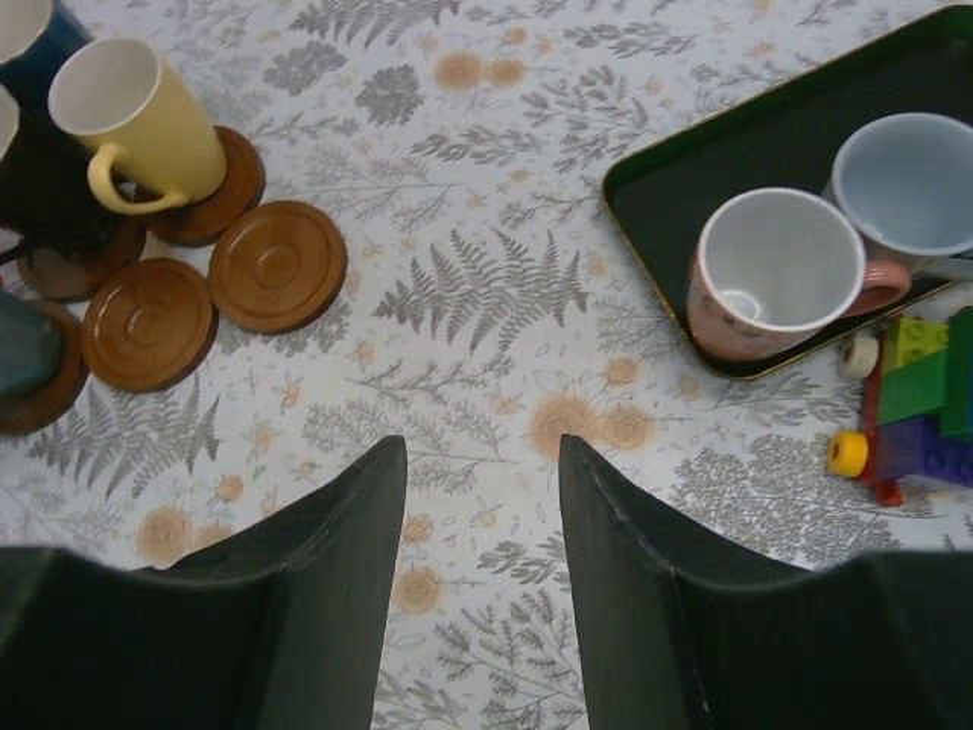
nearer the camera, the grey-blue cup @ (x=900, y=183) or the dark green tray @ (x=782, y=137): grey-blue cup
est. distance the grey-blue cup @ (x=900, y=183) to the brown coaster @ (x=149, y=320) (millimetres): 522
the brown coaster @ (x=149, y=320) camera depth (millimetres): 461
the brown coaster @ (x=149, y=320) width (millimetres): 107
